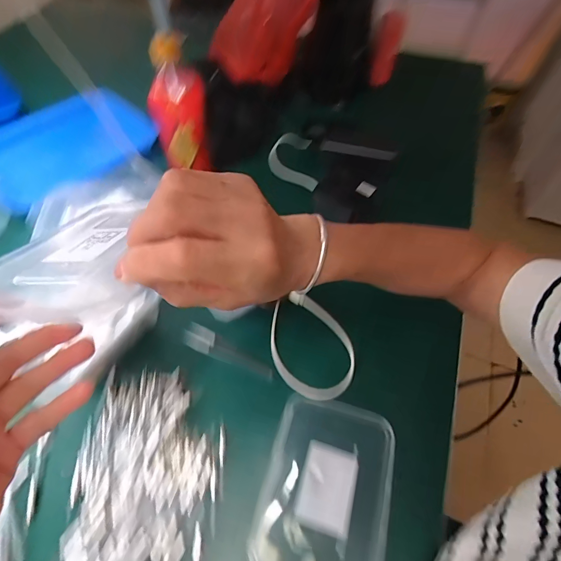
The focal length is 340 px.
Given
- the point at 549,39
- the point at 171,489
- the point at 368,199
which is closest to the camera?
the point at 171,489

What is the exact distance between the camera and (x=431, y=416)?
429 mm

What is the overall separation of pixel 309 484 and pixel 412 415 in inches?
6.88

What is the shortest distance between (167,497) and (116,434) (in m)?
0.09

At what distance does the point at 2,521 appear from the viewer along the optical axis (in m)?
0.30

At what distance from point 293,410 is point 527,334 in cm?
23.3

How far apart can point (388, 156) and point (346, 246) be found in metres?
0.40

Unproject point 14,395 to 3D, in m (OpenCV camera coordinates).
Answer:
(-0.152, 0.066, 0.184)

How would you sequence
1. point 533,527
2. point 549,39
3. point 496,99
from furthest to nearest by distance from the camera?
point 496,99 → point 549,39 → point 533,527

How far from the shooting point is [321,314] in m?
0.42

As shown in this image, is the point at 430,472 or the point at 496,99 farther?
the point at 496,99

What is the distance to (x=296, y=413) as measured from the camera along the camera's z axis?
1.236 ft

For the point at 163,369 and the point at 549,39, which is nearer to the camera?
the point at 163,369

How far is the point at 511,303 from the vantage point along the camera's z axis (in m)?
0.28

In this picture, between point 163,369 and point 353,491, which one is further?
point 163,369

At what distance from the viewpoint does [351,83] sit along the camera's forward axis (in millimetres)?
1182

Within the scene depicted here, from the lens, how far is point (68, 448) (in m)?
0.34

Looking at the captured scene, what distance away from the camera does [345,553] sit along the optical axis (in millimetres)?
300

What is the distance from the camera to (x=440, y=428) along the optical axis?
0.42 m

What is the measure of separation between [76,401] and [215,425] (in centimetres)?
19.3

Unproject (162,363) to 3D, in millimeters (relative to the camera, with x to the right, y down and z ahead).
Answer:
(-142, 101, 394)

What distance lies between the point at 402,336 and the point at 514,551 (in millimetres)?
240

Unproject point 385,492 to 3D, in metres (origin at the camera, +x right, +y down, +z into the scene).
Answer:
(0.106, 0.216, 0.335)
